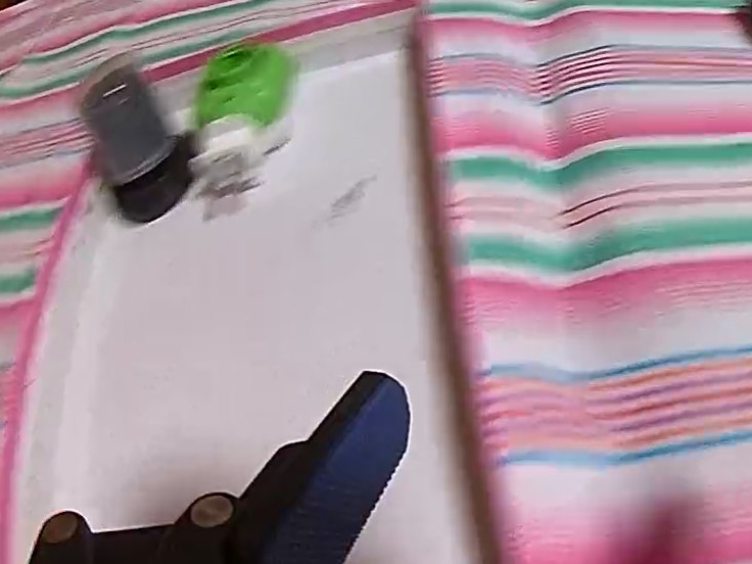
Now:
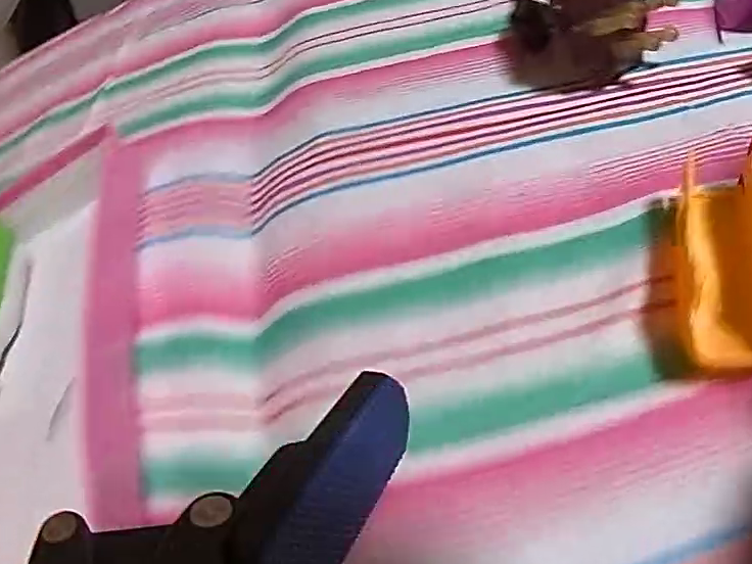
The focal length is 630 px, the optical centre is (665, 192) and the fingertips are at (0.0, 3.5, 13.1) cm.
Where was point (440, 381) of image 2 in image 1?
[721, 206]
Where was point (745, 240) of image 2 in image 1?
out of view
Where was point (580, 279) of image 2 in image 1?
out of view
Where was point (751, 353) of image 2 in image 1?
out of view
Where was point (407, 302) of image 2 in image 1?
[691, 159]
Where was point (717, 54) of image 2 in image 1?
out of view
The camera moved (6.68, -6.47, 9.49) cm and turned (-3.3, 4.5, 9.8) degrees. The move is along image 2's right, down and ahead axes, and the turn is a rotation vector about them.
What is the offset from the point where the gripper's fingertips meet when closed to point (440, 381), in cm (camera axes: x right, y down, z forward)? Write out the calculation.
Match in image 1: (721, 206)
Lens distortion: too large to triangulate
Depth by eye: about 16.4 cm
Right of the camera: about -6.3 cm
Down from the camera: about 5.3 cm
Offset = (right, down, depth) - fingertips = (-6.3, 5.3, 16.4) - (0.0, 3.5, 13.1) = (-6.3, 1.8, 3.3) cm
Is that point where the fingertips would close? no
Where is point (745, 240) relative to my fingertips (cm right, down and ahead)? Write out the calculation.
Match in image 1: out of view, so can't triangulate
Depth by eye: about 17.9 cm
Right of the camera = (x - centre x) * depth / focal length = (745 - 665) * 17.9 / 630 = 2.3 cm
Down from the camera = (y - centre y) * depth / focal length = (240 - 192) * 17.9 / 630 = 1.4 cm
Offset = (right, down, depth) - fingertips = (2.3, 1.4, 17.9) - (0.0, 3.5, 13.1) = (2.3, -2.1, 4.8) cm
Is that point where the fingertips would close? no
